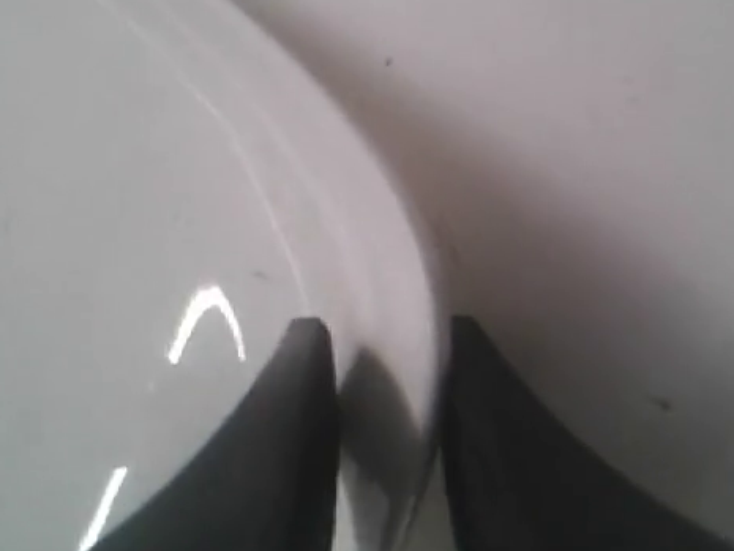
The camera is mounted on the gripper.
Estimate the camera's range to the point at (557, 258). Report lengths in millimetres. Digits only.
121
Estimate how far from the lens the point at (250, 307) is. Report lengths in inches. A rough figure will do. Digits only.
6
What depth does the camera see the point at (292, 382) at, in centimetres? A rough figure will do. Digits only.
10
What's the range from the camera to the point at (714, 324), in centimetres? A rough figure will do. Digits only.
11
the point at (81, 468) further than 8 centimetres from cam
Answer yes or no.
yes
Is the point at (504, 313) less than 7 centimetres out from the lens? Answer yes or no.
no
